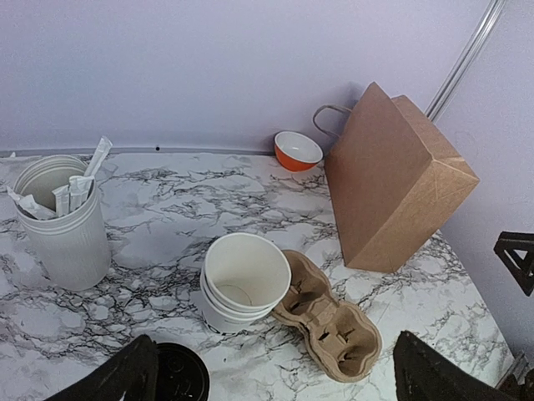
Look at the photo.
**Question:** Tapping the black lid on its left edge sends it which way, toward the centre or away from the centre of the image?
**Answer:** toward the centre

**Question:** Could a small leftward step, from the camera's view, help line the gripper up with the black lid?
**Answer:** yes

